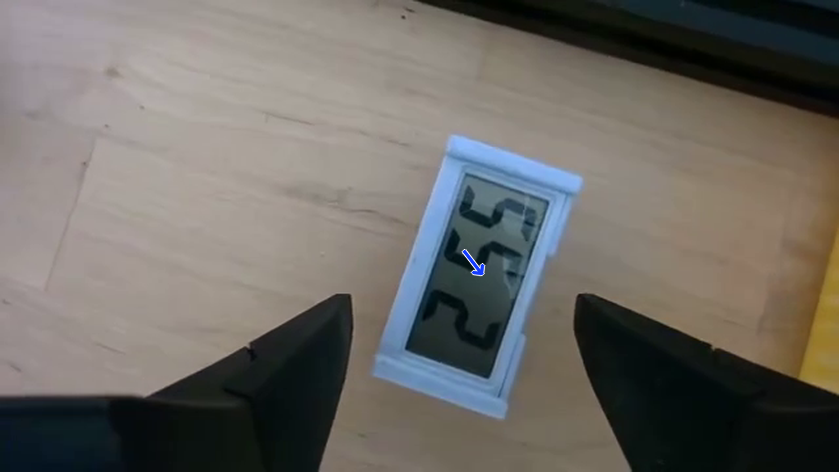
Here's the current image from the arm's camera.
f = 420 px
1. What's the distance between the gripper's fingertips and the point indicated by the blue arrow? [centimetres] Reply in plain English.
The gap is 1.5 cm.
